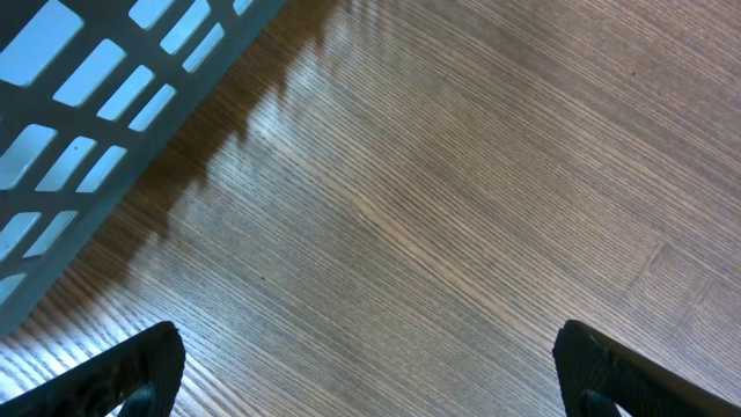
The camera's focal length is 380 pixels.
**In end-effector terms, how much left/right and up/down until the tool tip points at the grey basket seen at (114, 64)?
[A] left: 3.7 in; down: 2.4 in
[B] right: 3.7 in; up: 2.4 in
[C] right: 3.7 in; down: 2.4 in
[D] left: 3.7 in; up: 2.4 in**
D

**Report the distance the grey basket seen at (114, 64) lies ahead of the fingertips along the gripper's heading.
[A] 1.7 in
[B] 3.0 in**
B

